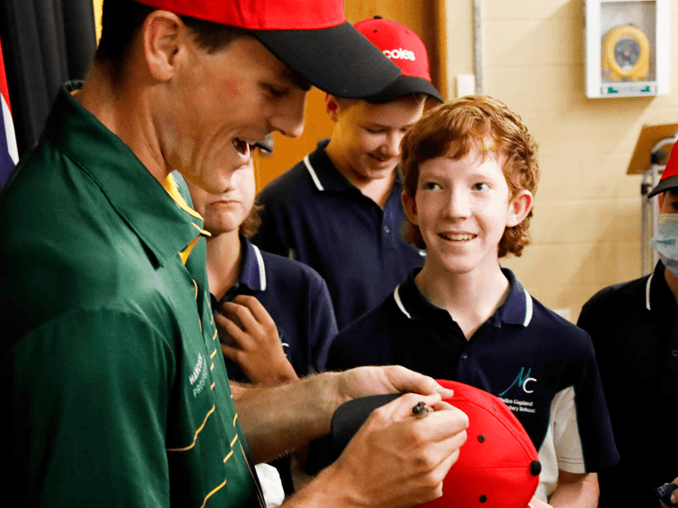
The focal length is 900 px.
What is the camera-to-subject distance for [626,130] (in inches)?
198

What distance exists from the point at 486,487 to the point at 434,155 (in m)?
0.73

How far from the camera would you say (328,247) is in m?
2.42

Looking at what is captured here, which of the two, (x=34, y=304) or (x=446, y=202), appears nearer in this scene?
(x=34, y=304)

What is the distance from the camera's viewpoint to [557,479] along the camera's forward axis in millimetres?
1689

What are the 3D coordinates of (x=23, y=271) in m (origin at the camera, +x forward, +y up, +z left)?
(0.90, -0.02, 0.30)

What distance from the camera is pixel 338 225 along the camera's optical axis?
8.04ft

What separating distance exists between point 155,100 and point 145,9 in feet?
0.33

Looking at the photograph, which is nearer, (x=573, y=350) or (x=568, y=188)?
(x=573, y=350)

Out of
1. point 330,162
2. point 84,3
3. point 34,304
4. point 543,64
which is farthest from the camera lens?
point 543,64

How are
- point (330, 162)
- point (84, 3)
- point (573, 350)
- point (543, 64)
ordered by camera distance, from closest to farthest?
1. point (573, 350)
2. point (84, 3)
3. point (330, 162)
4. point (543, 64)

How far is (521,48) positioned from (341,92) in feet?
13.7

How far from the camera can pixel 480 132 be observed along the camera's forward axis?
5.79ft

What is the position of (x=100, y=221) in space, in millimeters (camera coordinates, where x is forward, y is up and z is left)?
(975, 33, 247)

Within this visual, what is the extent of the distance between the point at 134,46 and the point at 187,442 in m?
0.46

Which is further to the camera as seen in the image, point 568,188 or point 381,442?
point 568,188

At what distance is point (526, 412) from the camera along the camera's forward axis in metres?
1.68

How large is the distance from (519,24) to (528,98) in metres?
0.40

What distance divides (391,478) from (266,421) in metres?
0.37

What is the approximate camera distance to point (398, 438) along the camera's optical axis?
1088 millimetres

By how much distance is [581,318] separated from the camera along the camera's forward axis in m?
2.06

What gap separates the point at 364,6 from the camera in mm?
5096

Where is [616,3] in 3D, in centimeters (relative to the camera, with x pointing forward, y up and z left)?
(489, 136, -151)
